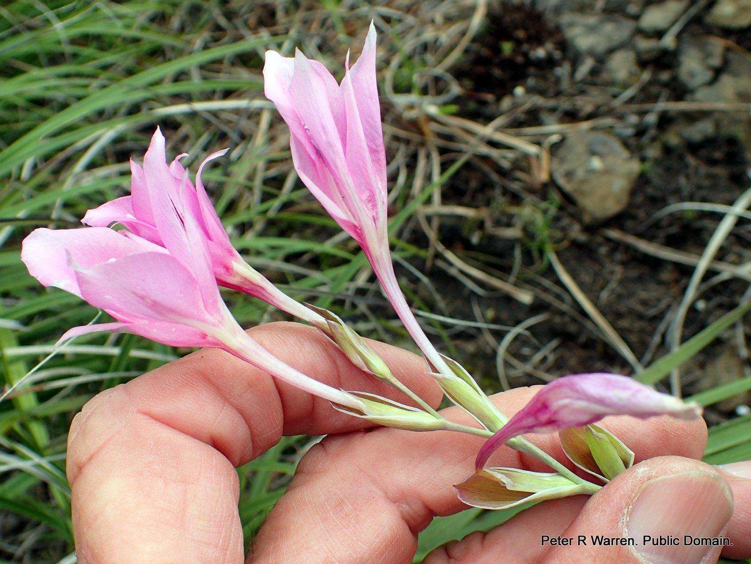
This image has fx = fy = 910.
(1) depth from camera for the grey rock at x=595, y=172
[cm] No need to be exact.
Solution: ~37 cm
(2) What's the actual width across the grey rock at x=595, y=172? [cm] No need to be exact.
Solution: ~4 cm
